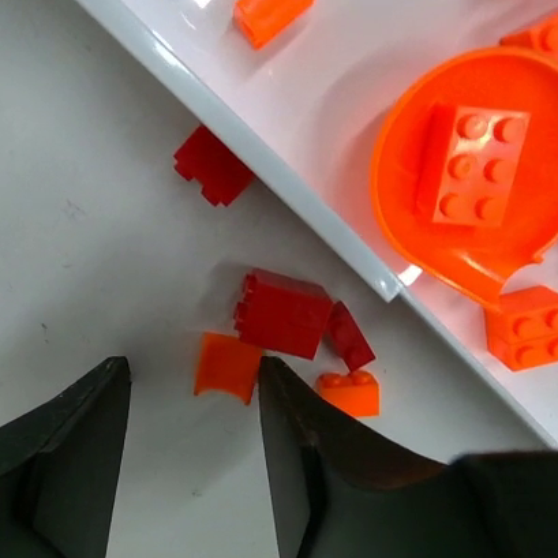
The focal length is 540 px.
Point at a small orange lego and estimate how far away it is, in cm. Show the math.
Pixel: (227, 362)
Endpoints: (224, 390), (233, 338)
Size in the image = sqrt((233 - 224)^2 + (390 - 338)^2) = 53 px
Physical size ≈ 1.5 cm
Depth = focal length * physical size / size in the image = 540 * 1.5 / 53 = 15.3 cm
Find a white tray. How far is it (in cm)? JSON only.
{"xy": [296, 107], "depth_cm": 12.5}
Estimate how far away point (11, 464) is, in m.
0.075
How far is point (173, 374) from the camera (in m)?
0.152
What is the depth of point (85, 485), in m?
0.103
